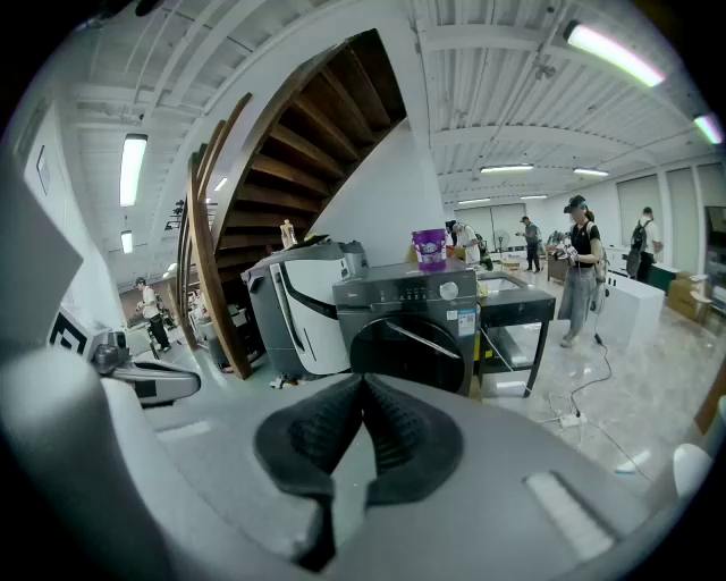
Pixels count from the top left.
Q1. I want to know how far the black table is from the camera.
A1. Seen from the camera, the black table lies at a depth of 0.84 meters.

